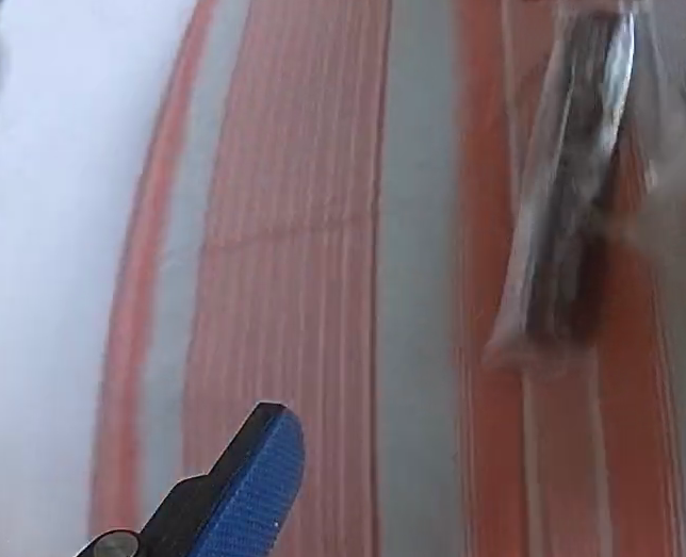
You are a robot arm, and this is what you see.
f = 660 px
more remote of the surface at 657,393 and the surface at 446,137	the surface at 446,137
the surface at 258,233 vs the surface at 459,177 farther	the surface at 258,233
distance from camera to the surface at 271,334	0.200 meters
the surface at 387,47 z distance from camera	0.210 meters
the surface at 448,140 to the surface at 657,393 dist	0.092 meters
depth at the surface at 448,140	0.181 meters
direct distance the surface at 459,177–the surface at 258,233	0.076 meters
